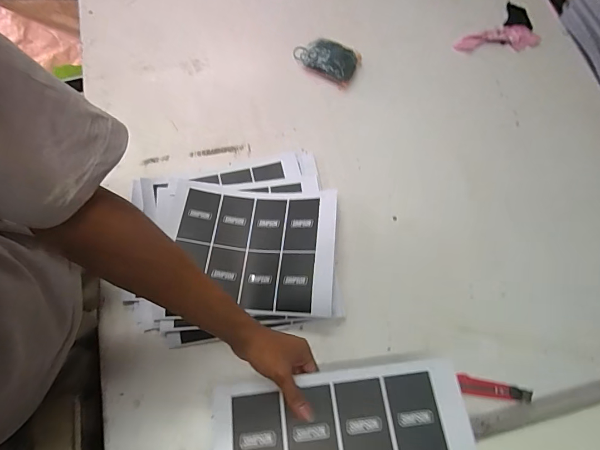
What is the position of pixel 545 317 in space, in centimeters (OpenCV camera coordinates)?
(48.3, 18.2, 71.5)

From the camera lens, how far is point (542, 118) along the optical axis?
849 mm

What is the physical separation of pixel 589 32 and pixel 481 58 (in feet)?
3.220

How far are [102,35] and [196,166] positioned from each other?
17.31 inches

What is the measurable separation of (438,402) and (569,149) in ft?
2.202

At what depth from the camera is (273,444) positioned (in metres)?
0.451

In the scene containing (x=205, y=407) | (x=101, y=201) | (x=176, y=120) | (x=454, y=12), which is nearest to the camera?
(x=101, y=201)

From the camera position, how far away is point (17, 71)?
25.7cm

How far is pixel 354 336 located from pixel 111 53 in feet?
2.807

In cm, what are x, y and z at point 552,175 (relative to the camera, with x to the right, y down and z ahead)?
(56.2, -11.0, 80.9)

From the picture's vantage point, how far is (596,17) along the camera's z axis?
4.835 feet

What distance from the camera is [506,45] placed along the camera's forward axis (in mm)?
935

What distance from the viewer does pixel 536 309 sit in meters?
0.719

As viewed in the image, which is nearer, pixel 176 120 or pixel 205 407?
pixel 205 407

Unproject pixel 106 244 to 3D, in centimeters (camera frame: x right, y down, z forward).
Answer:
(-20.2, 2.1, 37.7)

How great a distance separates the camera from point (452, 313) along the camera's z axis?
72.5 centimetres

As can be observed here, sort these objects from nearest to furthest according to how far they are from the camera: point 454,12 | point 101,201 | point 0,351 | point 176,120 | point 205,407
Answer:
point 101,201 < point 0,351 < point 205,407 < point 176,120 < point 454,12

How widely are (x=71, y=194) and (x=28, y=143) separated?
0.200 feet

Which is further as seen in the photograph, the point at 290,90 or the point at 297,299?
the point at 290,90

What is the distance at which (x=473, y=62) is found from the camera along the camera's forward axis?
3.045ft

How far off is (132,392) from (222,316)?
0.328 metres

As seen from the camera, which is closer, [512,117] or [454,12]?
[512,117]

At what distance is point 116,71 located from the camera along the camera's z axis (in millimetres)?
848
